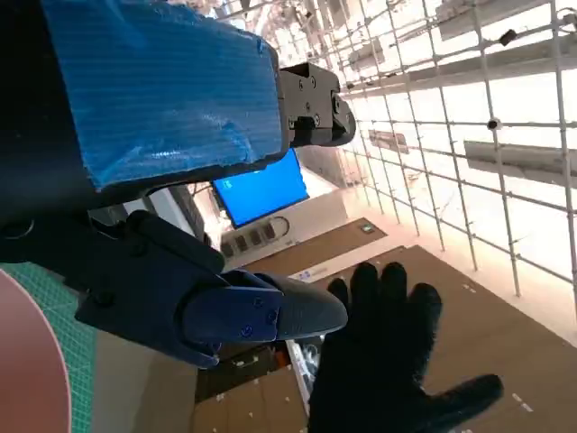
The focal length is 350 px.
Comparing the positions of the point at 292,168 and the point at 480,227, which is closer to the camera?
the point at 292,168

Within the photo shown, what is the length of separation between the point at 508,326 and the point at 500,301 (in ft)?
0.960

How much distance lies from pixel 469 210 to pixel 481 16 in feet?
6.251

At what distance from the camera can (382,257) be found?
13.261 ft

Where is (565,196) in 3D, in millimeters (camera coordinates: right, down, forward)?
(2179, -177, 2740)

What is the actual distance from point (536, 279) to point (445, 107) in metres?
1.822

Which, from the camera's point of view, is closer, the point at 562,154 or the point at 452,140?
the point at 562,154

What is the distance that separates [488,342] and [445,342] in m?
0.276

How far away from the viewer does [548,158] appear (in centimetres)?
276.8

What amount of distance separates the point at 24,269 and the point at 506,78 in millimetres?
3421

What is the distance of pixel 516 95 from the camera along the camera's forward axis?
2824mm

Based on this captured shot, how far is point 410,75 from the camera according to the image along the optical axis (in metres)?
3.918

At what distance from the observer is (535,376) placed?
6.925 ft

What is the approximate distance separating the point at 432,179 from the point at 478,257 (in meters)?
1.105

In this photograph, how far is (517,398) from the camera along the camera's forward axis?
2.015 metres

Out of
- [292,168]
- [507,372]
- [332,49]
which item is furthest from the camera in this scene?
[332,49]

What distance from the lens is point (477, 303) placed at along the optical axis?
2.851m

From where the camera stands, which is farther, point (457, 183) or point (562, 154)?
point (457, 183)

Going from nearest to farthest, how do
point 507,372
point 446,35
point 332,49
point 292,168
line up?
point 292,168
point 507,372
point 446,35
point 332,49

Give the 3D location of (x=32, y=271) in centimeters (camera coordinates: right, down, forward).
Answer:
(-32.5, 6.6, 44.5)

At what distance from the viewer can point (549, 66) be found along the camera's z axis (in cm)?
246.8

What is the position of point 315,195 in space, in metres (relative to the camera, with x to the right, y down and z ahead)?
(0.422, -0.346, 5.236)

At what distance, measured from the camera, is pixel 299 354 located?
2898mm
